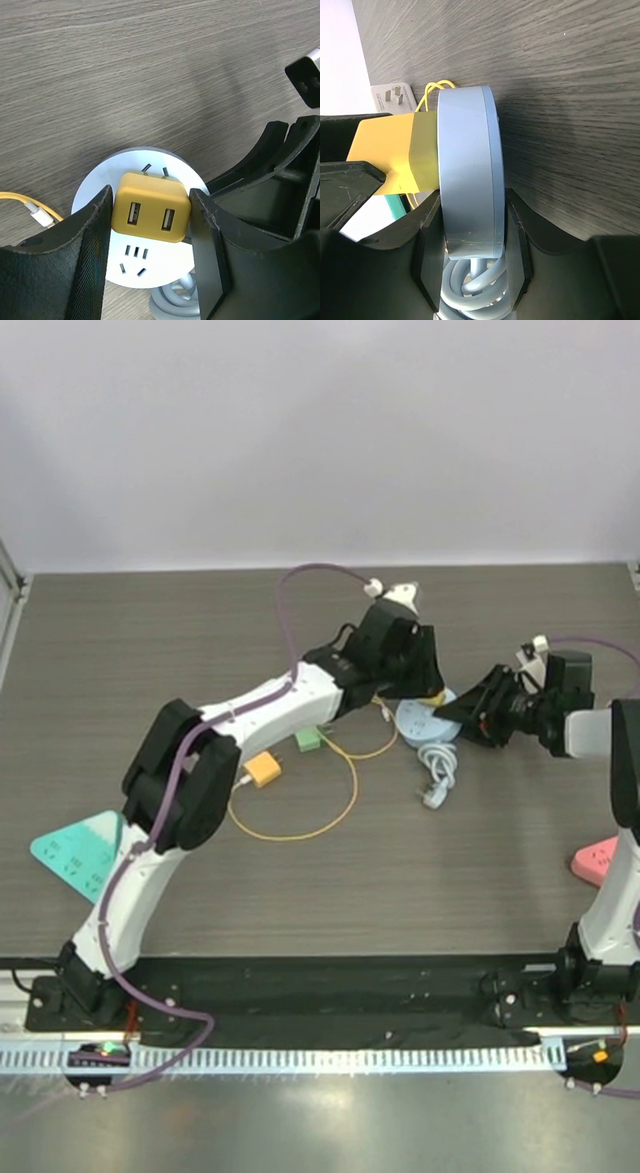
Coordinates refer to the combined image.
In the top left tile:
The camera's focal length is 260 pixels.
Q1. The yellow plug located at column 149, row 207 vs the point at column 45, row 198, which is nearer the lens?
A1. The yellow plug located at column 149, row 207.

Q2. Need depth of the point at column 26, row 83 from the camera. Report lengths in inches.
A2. 7.3in.

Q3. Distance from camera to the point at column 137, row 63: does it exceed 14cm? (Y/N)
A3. Y.

